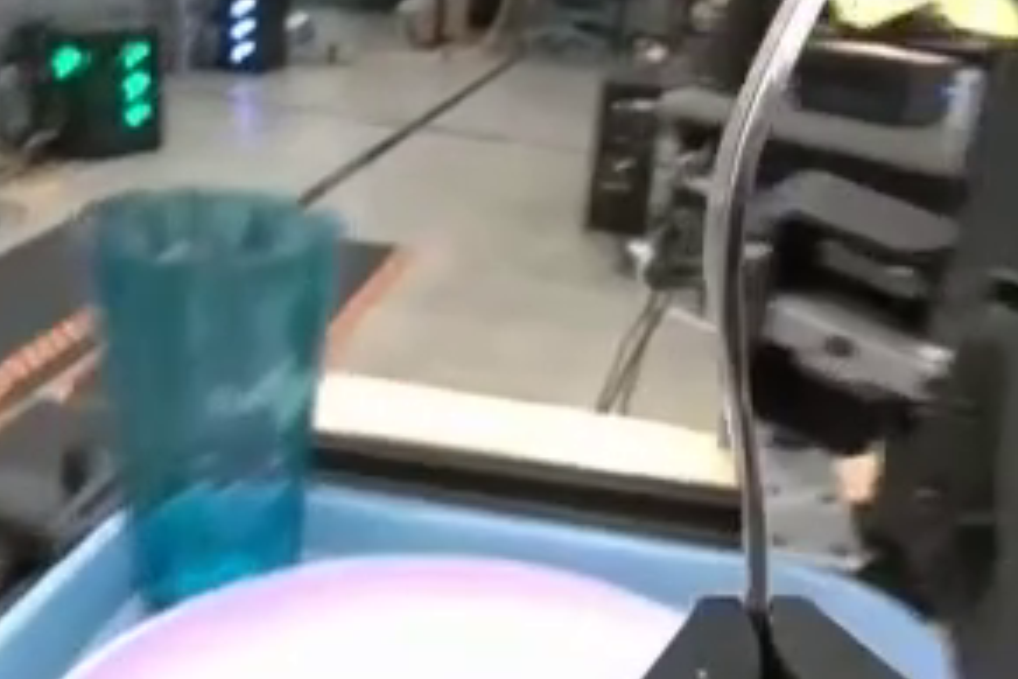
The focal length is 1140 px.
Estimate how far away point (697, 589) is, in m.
0.505
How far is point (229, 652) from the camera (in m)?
0.393
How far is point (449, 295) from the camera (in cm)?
329.7
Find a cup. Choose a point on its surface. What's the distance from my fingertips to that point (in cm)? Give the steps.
Where the fingertips would meet: at (748, 671), depth: about 11.0 cm
Cup: at (208, 257), depth: about 37.5 cm
Ahead = object depth - fingertip depth = 37.5 - 11.0 = 26.5 cm
Right of the fingertips: about -15.4 cm
Down from the fingertips: about -9.1 cm
Distance = sqrt(ahead^2 + right^2 + down^2) = sqrt(26.5^2 + (-15.4)^2 + (-9.1)^2) = 32.0 cm
